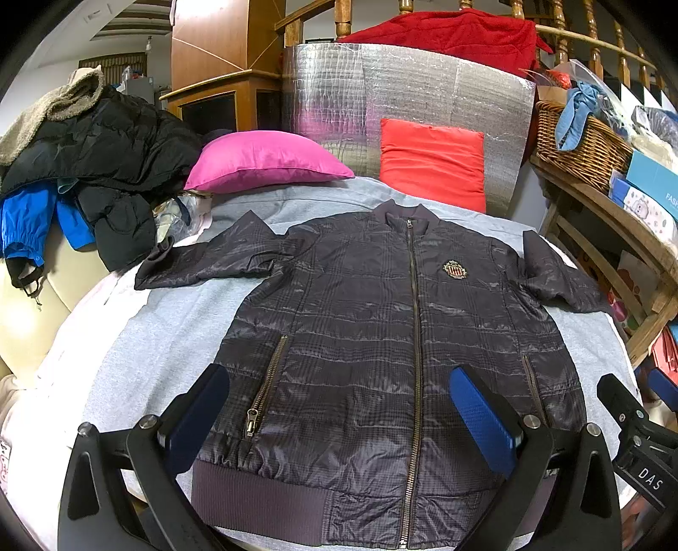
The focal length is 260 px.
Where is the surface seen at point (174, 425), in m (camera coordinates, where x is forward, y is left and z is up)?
(0.062, 0.052, -0.042)

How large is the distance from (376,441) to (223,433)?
0.501ft

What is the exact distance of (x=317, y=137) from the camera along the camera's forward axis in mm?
946

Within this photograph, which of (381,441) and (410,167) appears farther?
(410,167)

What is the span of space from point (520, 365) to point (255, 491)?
0.344 metres

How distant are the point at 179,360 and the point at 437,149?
0.958 m

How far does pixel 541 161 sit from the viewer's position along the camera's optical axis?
67.6 cm

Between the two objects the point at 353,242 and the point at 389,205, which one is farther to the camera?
the point at 389,205

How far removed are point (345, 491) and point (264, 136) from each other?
708 mm

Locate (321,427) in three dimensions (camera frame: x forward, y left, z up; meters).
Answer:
(0.227, 0.016, -0.130)

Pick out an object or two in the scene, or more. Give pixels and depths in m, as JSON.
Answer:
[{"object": "dark jacket", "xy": [381, 339], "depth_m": 0.312}, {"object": "grey-covered bed", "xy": [140, 352], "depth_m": 0.307}]

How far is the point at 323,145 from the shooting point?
96.7 centimetres

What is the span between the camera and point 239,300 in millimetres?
390

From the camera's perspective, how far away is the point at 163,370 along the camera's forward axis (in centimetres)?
28.7

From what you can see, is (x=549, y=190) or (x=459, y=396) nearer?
(x=459, y=396)

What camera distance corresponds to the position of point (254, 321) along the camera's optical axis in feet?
1.091

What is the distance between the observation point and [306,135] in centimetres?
94.2

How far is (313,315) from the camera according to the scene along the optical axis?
343mm
